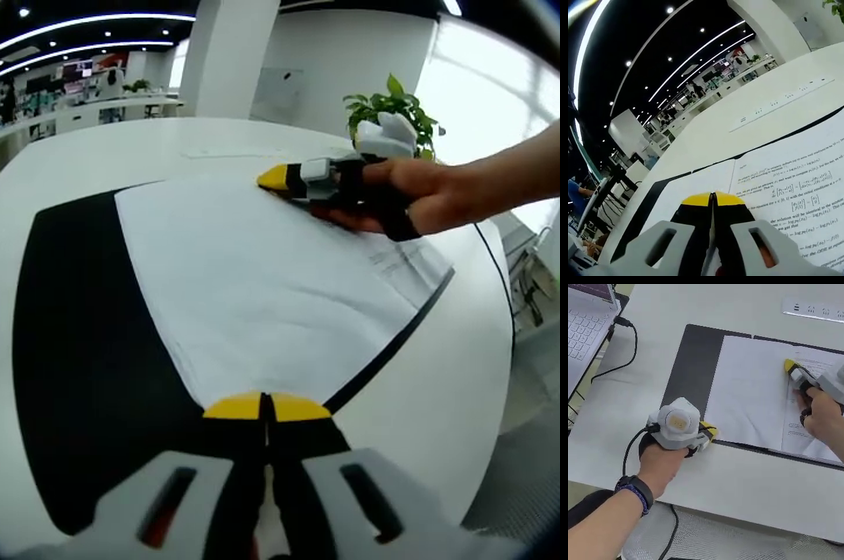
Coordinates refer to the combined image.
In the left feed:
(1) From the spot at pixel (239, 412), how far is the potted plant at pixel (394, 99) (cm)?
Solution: 97.9 centimeters
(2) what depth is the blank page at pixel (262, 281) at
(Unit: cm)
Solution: 18.2 centimeters
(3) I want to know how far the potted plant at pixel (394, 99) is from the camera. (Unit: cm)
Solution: 62.9 centimeters
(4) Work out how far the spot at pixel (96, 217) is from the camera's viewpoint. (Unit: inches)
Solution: 7.7 inches
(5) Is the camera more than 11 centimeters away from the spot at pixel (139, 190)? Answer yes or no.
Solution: yes
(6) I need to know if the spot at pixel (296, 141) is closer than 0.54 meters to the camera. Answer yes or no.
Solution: no
